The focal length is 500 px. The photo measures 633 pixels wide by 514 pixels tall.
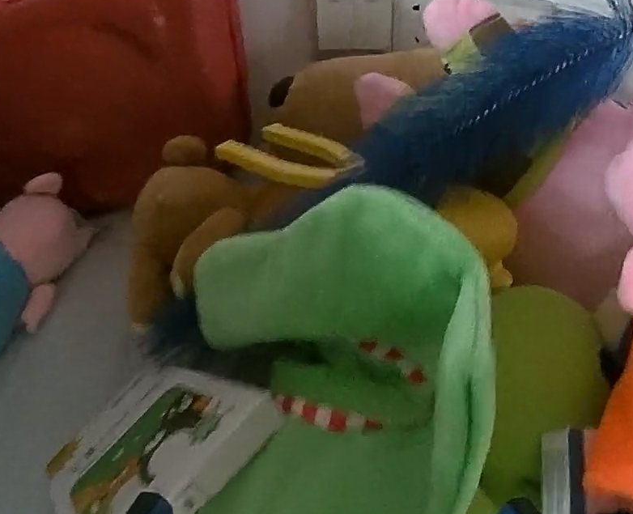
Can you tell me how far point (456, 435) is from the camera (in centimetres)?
12.4

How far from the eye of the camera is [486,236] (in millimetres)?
224

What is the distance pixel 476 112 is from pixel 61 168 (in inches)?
13.45

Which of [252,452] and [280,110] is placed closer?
[252,452]

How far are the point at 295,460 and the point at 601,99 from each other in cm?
21.4

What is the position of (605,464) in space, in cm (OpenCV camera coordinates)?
(10.3, 6.8, 14.2)

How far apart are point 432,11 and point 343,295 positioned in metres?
0.180

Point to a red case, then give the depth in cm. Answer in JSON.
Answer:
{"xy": [89, 81], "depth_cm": 34.8}

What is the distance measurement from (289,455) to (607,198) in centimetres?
18.8

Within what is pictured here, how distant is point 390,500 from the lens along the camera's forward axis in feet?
0.450

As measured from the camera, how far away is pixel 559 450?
16.6 centimetres

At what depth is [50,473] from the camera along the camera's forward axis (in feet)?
0.802

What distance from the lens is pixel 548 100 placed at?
0.201 meters

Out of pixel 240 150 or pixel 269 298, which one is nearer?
pixel 269 298

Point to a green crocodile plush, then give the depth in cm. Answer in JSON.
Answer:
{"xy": [371, 403], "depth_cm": 16.7}

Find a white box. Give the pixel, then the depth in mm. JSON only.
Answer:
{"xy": [153, 452], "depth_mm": 193}

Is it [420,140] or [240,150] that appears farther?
[240,150]

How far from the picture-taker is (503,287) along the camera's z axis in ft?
0.744

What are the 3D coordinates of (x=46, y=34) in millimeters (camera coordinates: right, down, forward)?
(-211, -191, 329)

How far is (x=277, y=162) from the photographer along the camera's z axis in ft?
0.930
